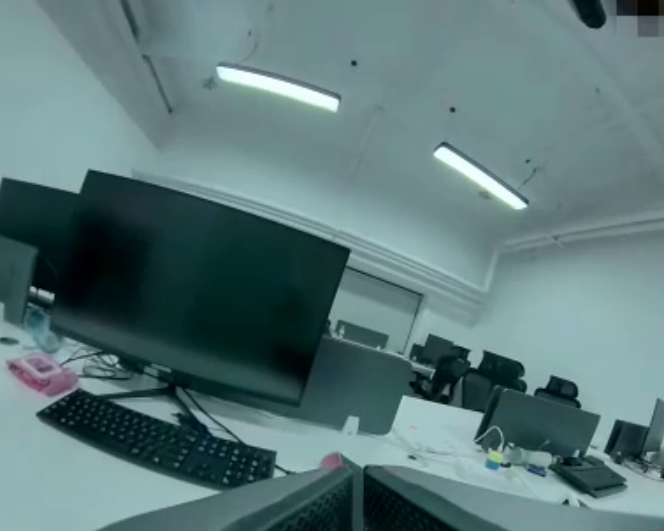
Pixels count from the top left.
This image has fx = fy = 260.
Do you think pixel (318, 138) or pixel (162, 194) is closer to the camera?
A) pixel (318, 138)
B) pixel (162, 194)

B)

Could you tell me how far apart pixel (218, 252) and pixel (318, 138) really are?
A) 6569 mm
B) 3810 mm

B)

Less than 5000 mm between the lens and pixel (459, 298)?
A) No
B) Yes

B)

